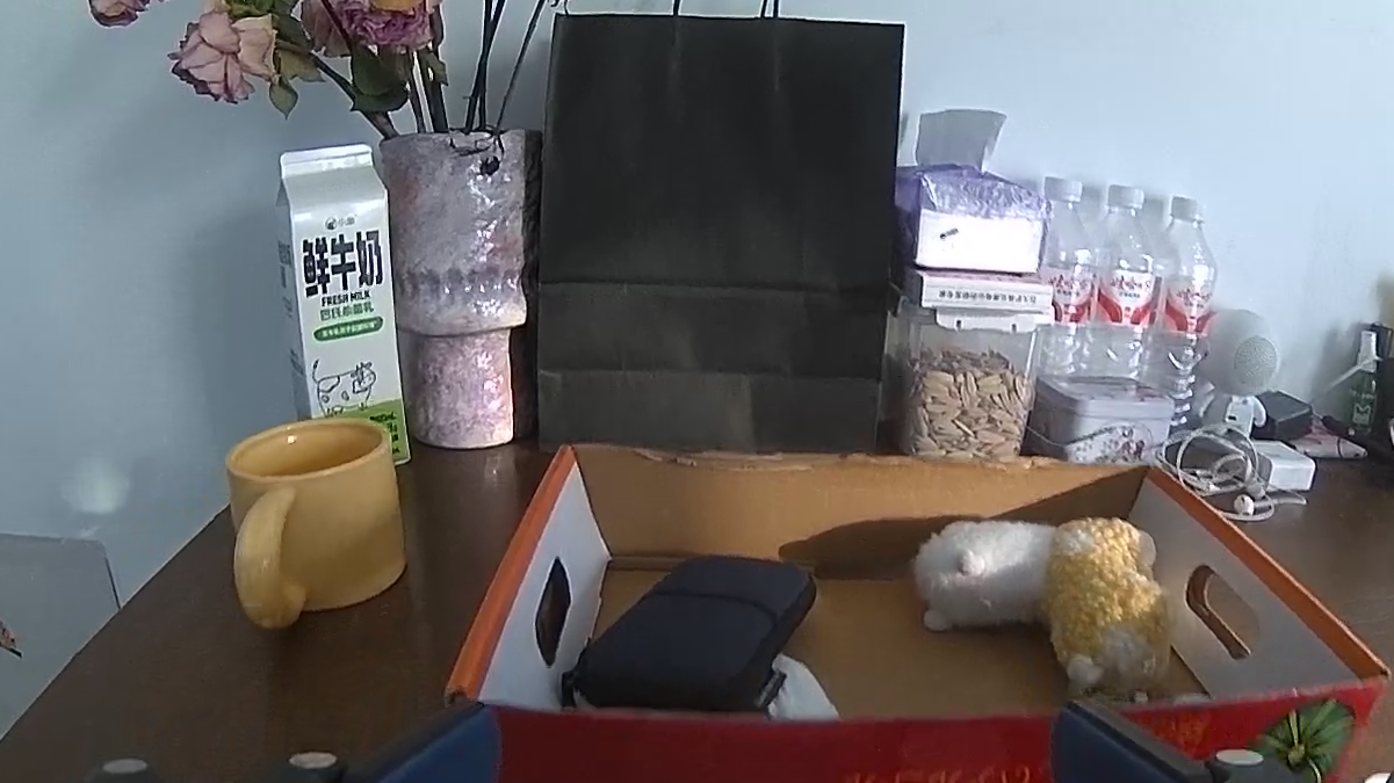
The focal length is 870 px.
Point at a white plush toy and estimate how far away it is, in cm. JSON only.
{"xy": [981, 568], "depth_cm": 39.5}
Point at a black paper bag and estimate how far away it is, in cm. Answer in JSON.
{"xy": [720, 232], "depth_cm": 58.7}
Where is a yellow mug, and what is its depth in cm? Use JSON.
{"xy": [319, 522], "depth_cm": 37.9}
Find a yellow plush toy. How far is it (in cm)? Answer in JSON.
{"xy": [1109, 615], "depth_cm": 34.8}
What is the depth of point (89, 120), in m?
0.57
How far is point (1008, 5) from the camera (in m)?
0.62
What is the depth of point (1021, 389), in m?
0.63
